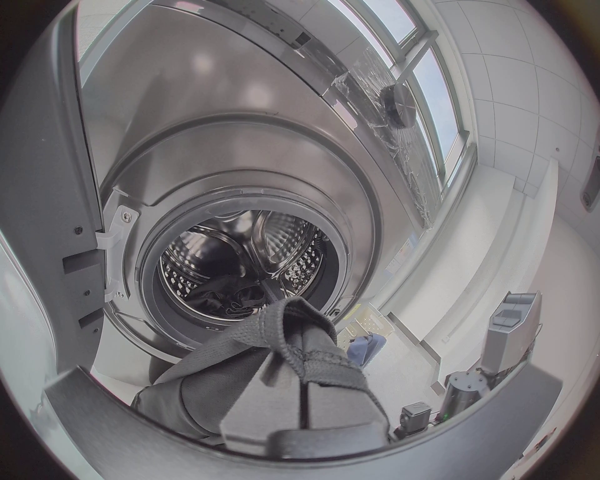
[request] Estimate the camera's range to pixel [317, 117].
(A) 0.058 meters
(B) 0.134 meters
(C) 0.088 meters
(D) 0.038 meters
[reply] B
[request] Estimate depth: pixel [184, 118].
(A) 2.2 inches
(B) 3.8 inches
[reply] B
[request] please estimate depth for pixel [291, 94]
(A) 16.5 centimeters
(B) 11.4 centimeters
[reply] B
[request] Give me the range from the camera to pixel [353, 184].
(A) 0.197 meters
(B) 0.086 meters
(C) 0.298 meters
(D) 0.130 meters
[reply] A
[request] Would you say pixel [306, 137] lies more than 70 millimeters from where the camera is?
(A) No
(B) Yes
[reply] B
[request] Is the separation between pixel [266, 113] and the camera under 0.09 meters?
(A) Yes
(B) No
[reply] B
